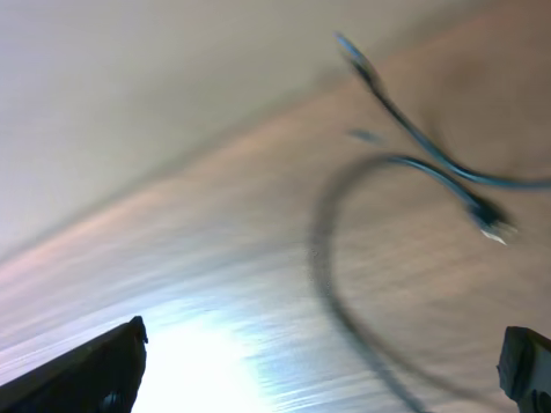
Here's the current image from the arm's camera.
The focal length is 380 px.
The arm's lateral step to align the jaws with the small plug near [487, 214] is 9.7 centimeters to the right.
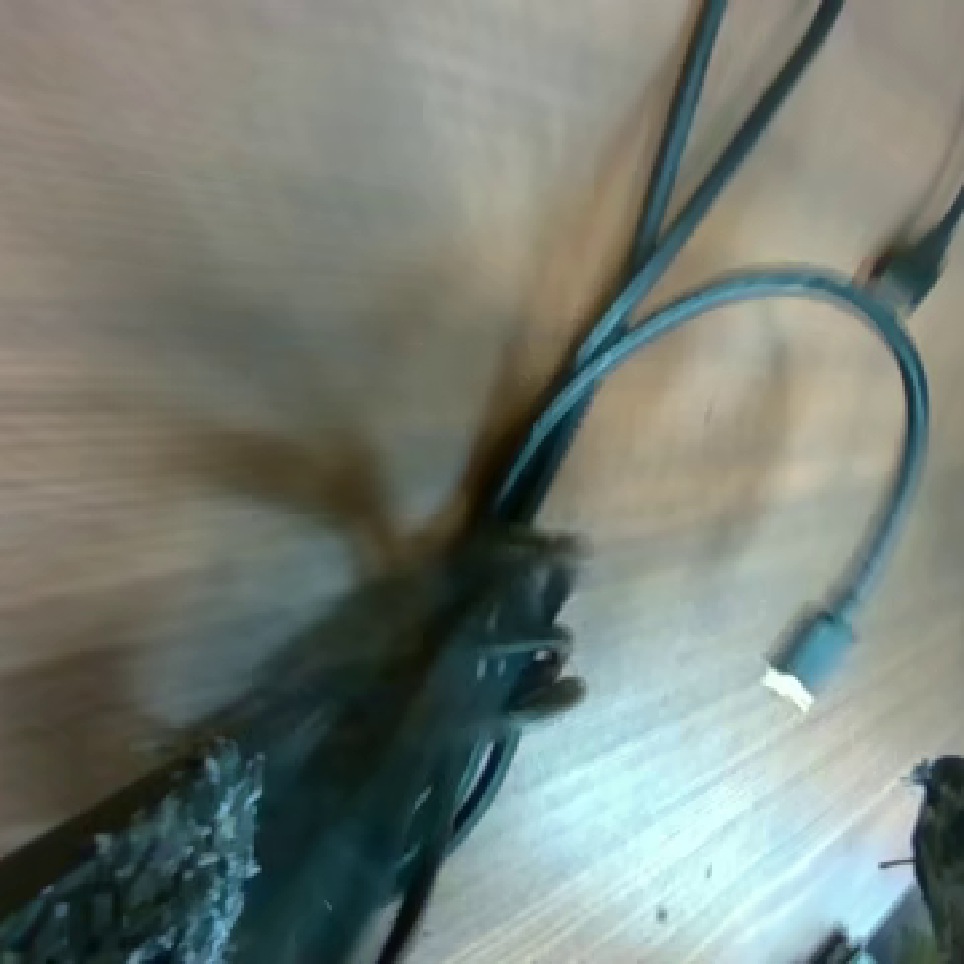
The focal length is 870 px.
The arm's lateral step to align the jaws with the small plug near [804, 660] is 9.1 centimeters to the right.
